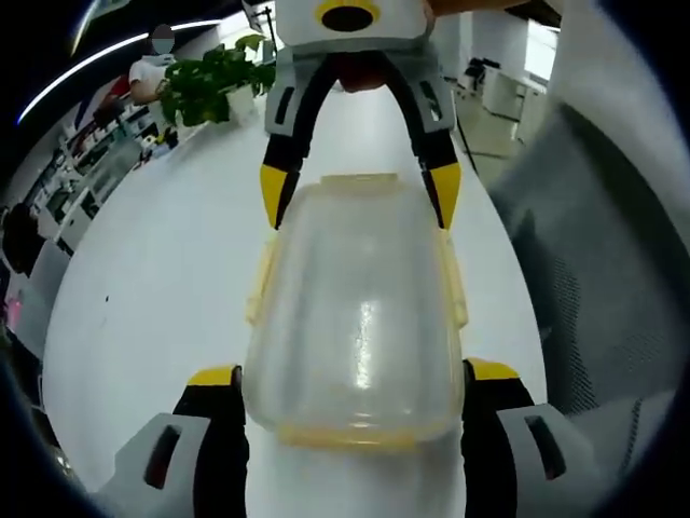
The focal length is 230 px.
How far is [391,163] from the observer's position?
0.311 m

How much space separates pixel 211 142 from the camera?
474 mm

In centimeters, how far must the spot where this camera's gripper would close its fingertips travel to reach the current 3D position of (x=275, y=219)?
13.5

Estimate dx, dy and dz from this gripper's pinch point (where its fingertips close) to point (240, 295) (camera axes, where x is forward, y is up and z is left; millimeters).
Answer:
(81, 16, 106)

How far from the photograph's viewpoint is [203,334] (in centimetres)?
18.2

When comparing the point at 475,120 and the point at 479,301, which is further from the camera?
the point at 475,120

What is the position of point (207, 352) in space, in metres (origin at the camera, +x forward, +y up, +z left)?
(0.171, -0.087, 0.135)

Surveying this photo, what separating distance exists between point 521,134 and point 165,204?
136.20 inches

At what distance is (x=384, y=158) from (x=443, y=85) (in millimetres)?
220

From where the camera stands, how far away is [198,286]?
0.215 m

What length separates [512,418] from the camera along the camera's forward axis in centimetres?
6.3

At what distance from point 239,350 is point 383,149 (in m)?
0.339

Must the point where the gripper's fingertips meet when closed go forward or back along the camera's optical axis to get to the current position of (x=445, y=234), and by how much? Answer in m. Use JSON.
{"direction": "forward", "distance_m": 0.073}

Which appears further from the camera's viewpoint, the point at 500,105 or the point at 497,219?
the point at 500,105

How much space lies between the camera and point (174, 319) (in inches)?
7.54

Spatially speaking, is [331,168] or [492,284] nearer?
[492,284]

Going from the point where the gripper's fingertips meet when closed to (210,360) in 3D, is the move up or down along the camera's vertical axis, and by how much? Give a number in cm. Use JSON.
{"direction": "down", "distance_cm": 4.2}

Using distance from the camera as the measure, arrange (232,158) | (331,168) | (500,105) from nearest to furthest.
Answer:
(331,168), (232,158), (500,105)

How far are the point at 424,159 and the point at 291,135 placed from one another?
0.287 feet

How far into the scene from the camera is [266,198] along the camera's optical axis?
0.151 metres

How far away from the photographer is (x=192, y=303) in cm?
20.2

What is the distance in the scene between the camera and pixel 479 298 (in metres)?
0.183

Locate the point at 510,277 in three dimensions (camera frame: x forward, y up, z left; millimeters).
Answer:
(190, -18, -161)

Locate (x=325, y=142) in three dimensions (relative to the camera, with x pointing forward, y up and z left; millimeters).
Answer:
(367, 207, 46)

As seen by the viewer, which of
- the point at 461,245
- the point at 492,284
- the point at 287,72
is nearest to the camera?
the point at 287,72

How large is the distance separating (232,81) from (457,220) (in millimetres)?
637

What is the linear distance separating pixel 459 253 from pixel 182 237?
1.171 ft
